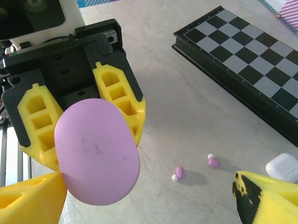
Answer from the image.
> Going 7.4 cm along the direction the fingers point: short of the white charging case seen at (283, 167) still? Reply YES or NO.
YES
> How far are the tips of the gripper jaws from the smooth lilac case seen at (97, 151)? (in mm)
31 mm
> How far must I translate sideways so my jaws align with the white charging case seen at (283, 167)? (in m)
right: 0.233 m
